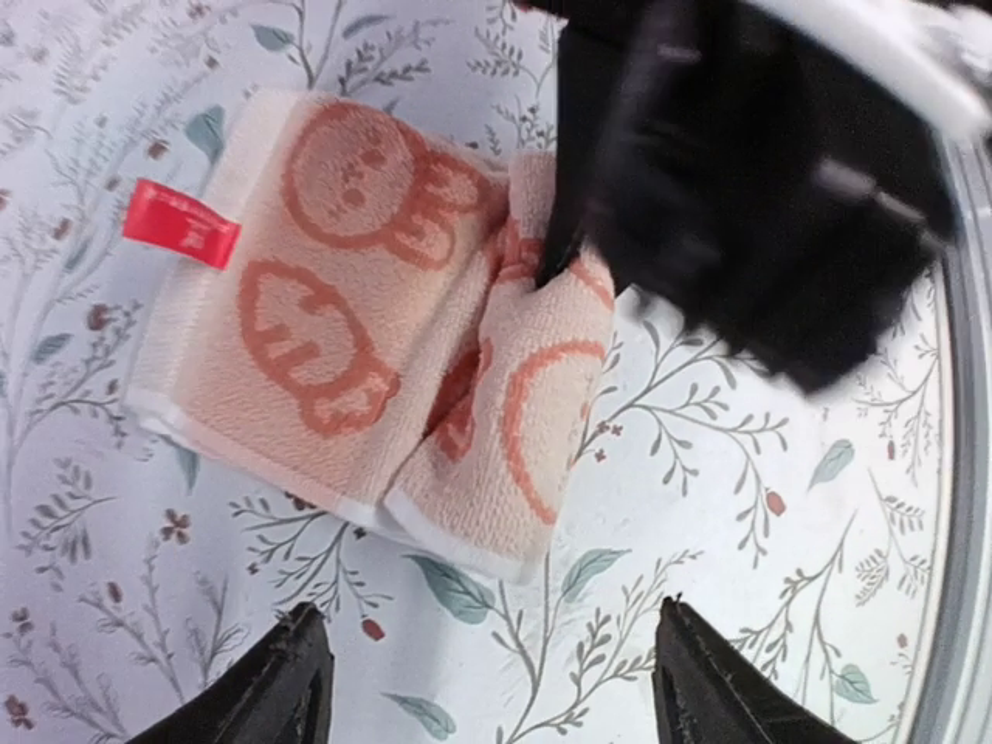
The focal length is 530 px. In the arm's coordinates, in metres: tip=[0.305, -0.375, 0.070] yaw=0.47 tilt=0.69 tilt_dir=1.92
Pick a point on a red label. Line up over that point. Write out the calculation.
Red label: pixel (171, 220)
Where the gripper would land: (474, 578)
Error right in the image: about -0.081 m
Error up in the image: about 0.092 m
Image right, in the arm's axes = (cos(yaw), sin(yaw)) = (cos(0.47), sin(0.47)) = (0.892, 0.453)
Image up, in the arm's axes = (-sin(yaw), cos(yaw)) = (-0.453, 0.892)
Move = error right * image right + error up * image up = -0.081 * (0.892, 0.453) + 0.092 * (-0.453, 0.892) = (-0.114, 0.045) m
New position = tip + move = (0.305, -0.375) + (-0.114, 0.045) = (0.191, -0.330) m
Distance to move = sqrt((-0.114)^2 + 0.045^2) = 0.123 m
Lined up already (within 0.02 m)? 0.123 >= 0.02, so no
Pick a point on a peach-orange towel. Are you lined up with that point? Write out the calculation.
Peach-orange towel: pixel (377, 363)
Where the gripper would land: (474, 578)
Error right in the image: about -0.030 m
Error up in the image: about 0.066 m
Image right, in the arm's axes = (cos(yaw), sin(yaw)) = (cos(0.47), sin(0.47)) = (0.892, 0.453)
Image up, in the arm's axes = (-sin(yaw), cos(yaw)) = (-0.453, 0.892)
Move = error right * image right + error up * image up = -0.030 * (0.892, 0.453) + 0.066 * (-0.453, 0.892) = (-0.057, 0.045) m
New position = tip + move = (0.305, -0.375) + (-0.057, 0.045) = (0.248, -0.330) m
Distance to move = sqrt((-0.057)^2 + 0.045^2) = 0.073 m
Lined up (within 0.02 m)? 0.073 >= 0.02, so no
